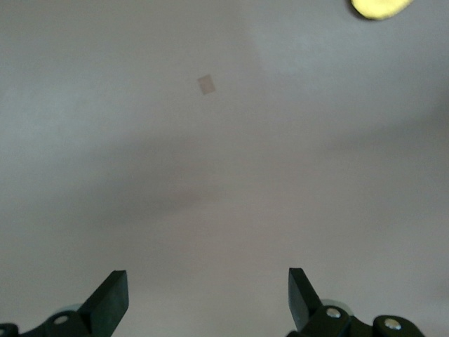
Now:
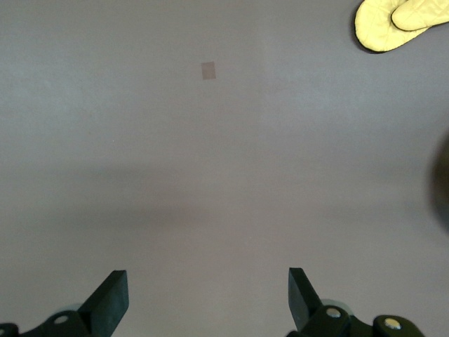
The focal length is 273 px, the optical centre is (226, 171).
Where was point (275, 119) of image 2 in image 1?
[285, 116]
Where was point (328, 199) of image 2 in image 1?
[355, 180]
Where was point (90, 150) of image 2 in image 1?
[113, 188]
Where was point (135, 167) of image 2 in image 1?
[160, 194]
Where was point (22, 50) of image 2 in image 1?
[23, 111]
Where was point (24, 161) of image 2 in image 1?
[57, 212]
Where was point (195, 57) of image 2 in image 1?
[190, 74]
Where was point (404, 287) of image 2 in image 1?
[447, 246]
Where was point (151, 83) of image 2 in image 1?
[153, 111]
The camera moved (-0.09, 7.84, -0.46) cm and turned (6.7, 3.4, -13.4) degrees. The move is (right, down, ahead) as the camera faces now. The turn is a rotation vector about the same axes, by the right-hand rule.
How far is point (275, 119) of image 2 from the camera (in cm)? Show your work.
Match in image 1: (285, 116)
Lens distortion: small
With the camera's turn undone = (285, 116) rotated by (-6.7, -3.4, 13.4) degrees = (275, 162)
Disparity in y = 162 - 119 = 43 px
Pixels from centre = 162 - 171 = -9 px
Depth = (focal length * move down - pixels from centre * move ahead) / disparity = (273 * 7.84 - (-9) * (-0.46)) / 43 = (2140.32 - 4.14) / 43 = 2136.18 / 43 = 49.7 cm
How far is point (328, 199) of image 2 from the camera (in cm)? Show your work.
Match in image 1: (355, 180)
Lens distortion: small
With the camera's turn undone = (355, 180) rotated by (-6.7, -3.4, 13.4) degrees = (329, 239)
Disparity in y = 239 - 199 = 40 px
Pixels from centre = 239 - 171 = 68 px
Depth = (focal length * move down - pixels from centre * move ahead) / disparity = (273 * 7.84 - 68 * (-0.46)) / 40 = (2140.32 - (-31.28)) / 40 = 2171.6 / 40 = 54.3 cm
